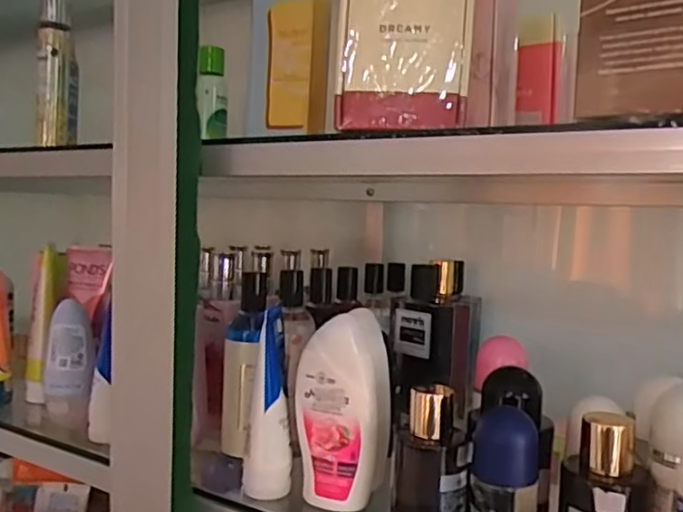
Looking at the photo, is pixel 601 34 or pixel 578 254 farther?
pixel 578 254

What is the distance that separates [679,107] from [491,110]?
0.135m

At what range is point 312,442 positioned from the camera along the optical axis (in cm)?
42.3

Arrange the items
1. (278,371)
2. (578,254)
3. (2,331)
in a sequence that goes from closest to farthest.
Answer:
(278,371)
(2,331)
(578,254)

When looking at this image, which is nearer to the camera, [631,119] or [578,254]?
[631,119]

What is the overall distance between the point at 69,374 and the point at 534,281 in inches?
20.20

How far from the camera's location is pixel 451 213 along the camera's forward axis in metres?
0.731

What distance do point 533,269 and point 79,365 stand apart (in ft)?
1.659

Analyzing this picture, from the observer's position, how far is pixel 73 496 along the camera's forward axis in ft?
2.418

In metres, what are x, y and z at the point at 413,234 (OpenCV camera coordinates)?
(0.083, -0.025, 0.732)

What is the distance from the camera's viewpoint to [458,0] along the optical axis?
362 mm

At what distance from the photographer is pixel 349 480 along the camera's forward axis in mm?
418

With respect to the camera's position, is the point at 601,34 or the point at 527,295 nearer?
the point at 601,34

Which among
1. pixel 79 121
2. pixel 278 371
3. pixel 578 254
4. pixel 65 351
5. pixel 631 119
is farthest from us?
pixel 79 121

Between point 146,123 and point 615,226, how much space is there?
1.828 ft

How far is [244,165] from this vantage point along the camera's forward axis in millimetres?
629

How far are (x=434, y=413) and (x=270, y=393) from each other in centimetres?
11.1

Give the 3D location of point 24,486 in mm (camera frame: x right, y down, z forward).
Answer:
(-399, 290, 800)

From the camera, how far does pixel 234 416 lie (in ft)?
1.575

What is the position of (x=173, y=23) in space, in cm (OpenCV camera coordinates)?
(-10.7, -14.8, 40.5)

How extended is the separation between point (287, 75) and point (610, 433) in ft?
1.015

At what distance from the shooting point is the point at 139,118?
1.402ft

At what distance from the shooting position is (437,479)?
15.03 inches
